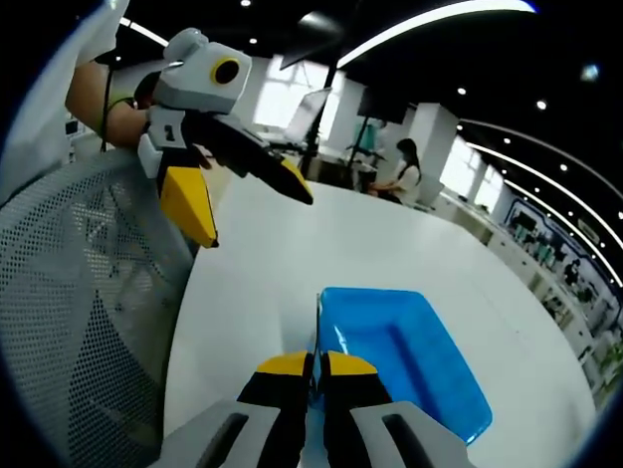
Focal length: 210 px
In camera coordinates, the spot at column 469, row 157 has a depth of 410 cm.
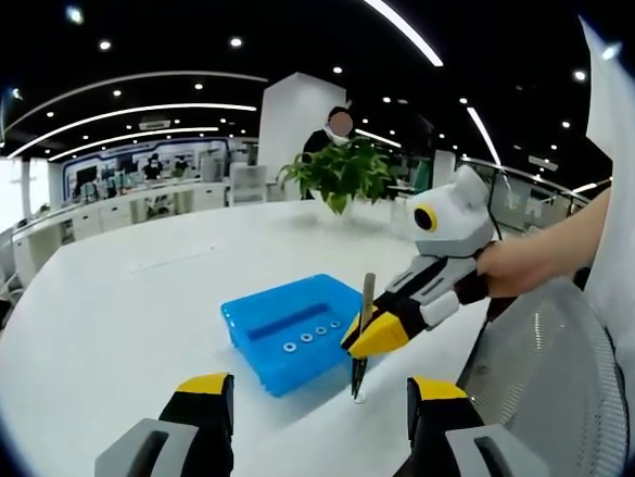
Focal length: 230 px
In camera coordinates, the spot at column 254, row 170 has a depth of 280 cm.
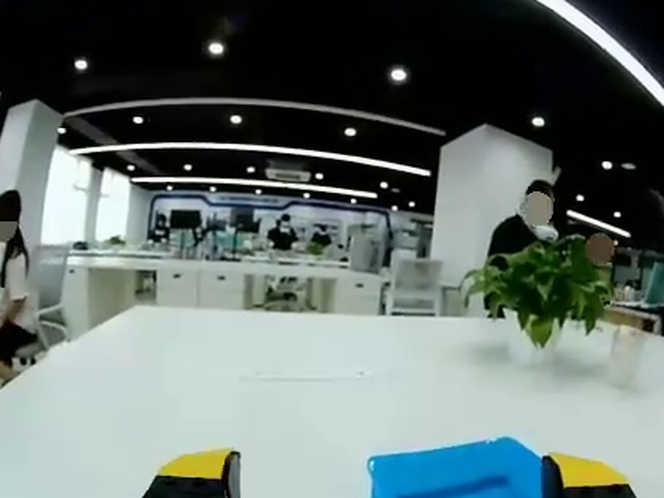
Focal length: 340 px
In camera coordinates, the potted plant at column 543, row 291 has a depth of 60 cm.
